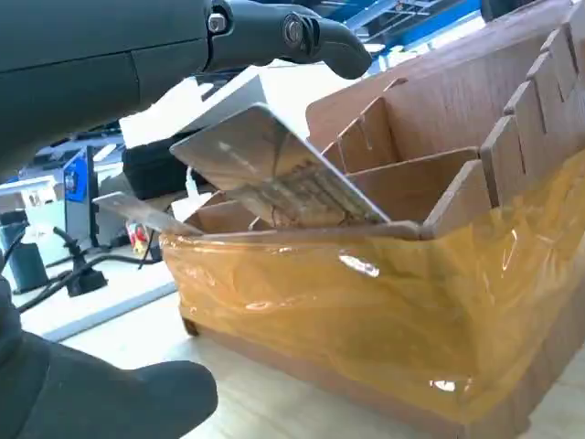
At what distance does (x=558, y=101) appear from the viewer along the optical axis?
0.158 meters

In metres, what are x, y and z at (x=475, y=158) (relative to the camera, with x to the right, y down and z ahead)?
(0.056, -0.019, 0.123)

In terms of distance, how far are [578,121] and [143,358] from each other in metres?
0.264

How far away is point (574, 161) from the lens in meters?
0.165

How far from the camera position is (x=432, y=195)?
0.453 feet

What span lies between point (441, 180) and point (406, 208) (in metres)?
0.017

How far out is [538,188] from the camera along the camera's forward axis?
144mm

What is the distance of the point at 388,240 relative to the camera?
118mm

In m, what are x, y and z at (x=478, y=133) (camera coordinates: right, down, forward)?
(0.098, -0.046, 0.211)

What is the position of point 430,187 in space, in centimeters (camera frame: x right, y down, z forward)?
(4.8, -1.1, 13.8)

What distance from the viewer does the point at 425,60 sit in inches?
9.46

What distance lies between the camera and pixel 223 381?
19.9cm

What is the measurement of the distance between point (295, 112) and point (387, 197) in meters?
0.433

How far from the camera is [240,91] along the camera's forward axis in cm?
61.2

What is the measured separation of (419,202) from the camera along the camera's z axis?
143 mm
